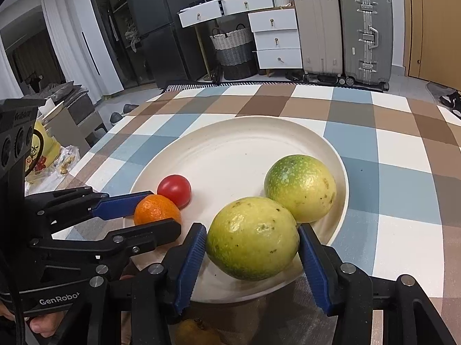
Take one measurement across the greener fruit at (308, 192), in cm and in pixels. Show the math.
Real size ≈ 5.4 cm
Edges: (274, 163), (330, 210)
Size in pixels = √((330 - 274)² + (210 - 163)²) = 73 px
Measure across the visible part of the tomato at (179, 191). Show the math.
Real size ≈ 3.3 cm
Edges: (162, 179), (191, 199)
Size in pixels = √((191 - 162)² + (199 - 179)²) = 35 px
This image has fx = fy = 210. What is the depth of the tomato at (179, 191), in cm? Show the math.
Depth = focal length × real size / size in pixels = 210 × 3.3 / 35 = 19.8 cm
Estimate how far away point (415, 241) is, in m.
0.14
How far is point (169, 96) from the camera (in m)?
0.48
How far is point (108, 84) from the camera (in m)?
2.67
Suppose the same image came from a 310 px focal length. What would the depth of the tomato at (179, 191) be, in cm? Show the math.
Depth = focal length × real size / size in pixels = 310 × 3.3 / 35 = 29.2 cm
